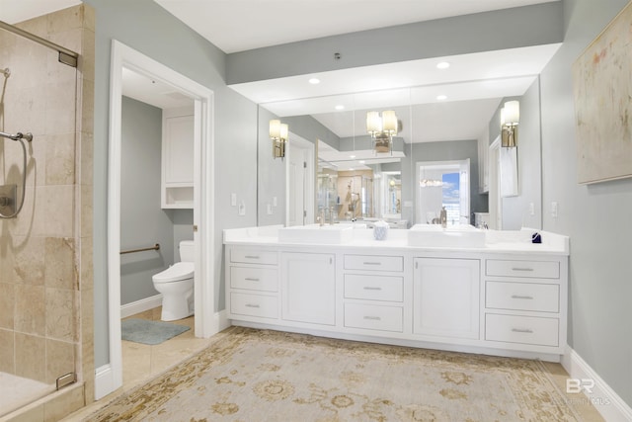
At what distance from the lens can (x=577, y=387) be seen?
207cm

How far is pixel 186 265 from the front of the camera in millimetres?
3861

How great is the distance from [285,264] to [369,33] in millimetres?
1989

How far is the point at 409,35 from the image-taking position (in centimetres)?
265

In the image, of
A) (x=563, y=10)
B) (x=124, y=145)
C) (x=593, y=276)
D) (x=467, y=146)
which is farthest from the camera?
(x=124, y=145)

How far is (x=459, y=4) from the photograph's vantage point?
241cm

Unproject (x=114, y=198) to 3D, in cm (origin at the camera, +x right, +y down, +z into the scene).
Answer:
(-121, -8, 210)

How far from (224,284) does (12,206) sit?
5.38 feet

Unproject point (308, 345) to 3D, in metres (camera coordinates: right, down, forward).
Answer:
(-0.06, 1.07, 2.80)

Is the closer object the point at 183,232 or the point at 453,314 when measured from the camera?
the point at 453,314

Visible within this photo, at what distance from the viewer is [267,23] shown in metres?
2.68

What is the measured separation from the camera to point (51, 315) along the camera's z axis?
2.01m

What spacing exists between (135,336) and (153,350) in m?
0.41

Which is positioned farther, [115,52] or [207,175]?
[207,175]

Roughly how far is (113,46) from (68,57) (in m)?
0.27

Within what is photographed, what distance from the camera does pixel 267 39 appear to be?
2.91 m

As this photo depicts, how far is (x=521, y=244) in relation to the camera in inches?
110

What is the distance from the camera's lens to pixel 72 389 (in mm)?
1869

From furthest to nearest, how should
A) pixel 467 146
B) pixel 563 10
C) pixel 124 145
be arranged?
pixel 124 145 → pixel 467 146 → pixel 563 10

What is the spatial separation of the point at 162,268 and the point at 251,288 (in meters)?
1.60

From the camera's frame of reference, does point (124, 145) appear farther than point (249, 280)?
Yes

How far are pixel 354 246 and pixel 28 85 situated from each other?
7.77ft

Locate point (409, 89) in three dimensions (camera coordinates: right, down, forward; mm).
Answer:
(834, -1086, 3141)
